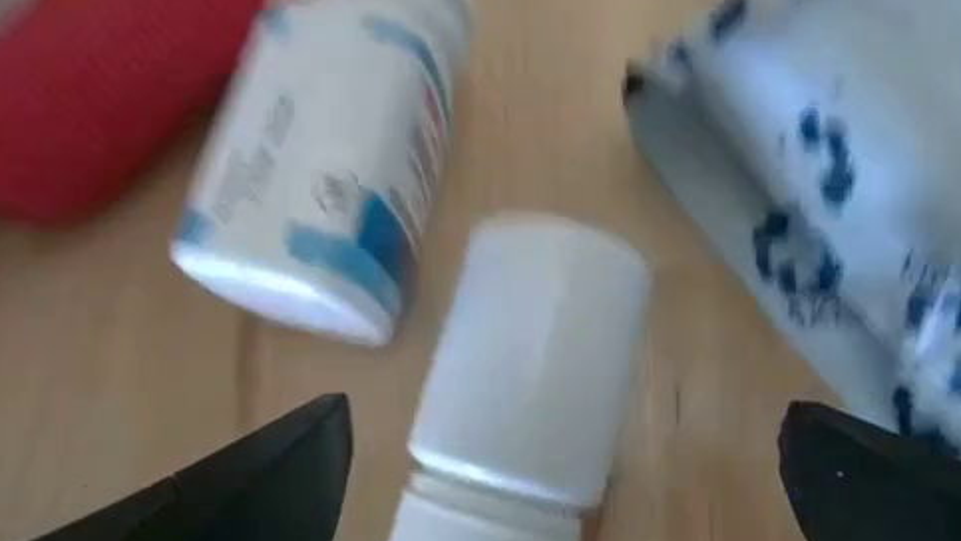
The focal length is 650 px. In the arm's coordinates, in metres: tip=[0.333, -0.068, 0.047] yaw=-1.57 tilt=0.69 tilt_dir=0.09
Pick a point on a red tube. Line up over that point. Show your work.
Red tube: pixel (74, 68)
Going straight down, the gripper lands at: (563, 459)
Gap right in the picture ≈ -0.116 m
Gap up in the picture ≈ 0.088 m
Picture right, in the arm's axes = (cos(yaw), sin(yaw)) = (cos(-1.57), sin(-1.57)) = (0.001, -1.000)
Picture up, in the arm's axes = (-sin(yaw), cos(yaw)) = (1.000, 0.001)
Move = gap right * picture right + gap up * picture up = -0.116 * (0.001, -1.000) + 0.088 * (1.000, 0.001) = (0.088, 0.116) m
New position = tip + move = (0.333, -0.068) + (0.088, 0.116) = (0.421, 0.048) m
Distance to move = sqrt(0.088^2 + 0.116^2) = 0.146 m
Already lined up (within 0.02 m)? 0.146 >= 0.02, so no
